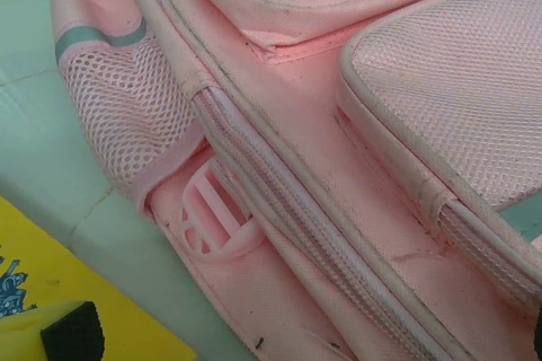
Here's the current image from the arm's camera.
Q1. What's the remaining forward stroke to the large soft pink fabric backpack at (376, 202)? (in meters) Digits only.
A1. 0.038

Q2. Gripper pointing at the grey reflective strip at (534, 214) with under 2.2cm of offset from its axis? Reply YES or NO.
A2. NO

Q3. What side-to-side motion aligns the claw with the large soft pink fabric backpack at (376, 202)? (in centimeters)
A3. right 1.7

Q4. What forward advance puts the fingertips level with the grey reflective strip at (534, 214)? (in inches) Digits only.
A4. 0.8

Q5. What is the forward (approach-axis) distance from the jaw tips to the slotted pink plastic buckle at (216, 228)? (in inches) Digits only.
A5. 2.1

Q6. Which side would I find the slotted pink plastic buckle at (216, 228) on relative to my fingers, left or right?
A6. left

